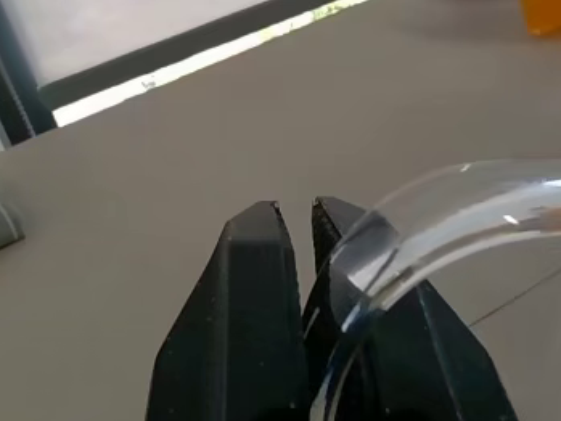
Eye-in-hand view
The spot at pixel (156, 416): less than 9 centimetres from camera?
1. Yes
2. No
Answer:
1.
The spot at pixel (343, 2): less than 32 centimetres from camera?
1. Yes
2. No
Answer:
2.
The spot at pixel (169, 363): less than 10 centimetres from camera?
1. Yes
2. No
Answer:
1.
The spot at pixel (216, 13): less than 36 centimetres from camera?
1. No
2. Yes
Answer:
1.
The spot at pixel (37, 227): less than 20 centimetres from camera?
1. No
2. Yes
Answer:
1.
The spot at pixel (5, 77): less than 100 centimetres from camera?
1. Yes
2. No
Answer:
1.
